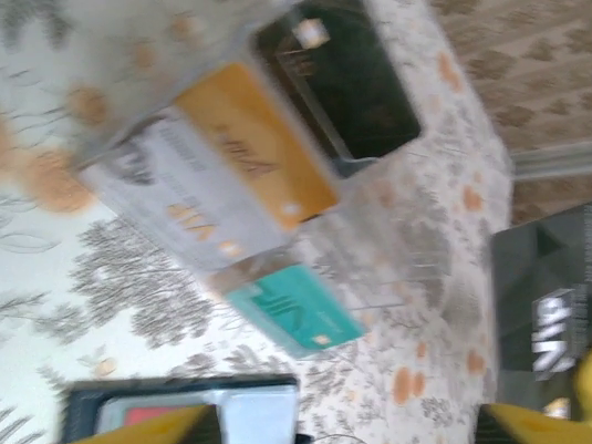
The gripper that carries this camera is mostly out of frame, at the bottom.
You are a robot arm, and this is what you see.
(1) What's the approach distance from the fingertips to the pale card near (x=165, y=199)?
Solution: About 136 millimetres
(2) What's the approach distance from the fingertips to the dark card near (x=547, y=311)?
Solution: About 53 millimetres
(3) What's the approach distance from the fingertips to the orange card near (x=260, y=155)?
Solution: About 141 millimetres
(4) What's the approach distance from the fingertips to the black card near (x=353, y=78)?
Solution: About 164 millimetres
(5) What's the approach distance from the fingertips to the teal card near (x=298, y=316)?
Solution: About 172 millimetres
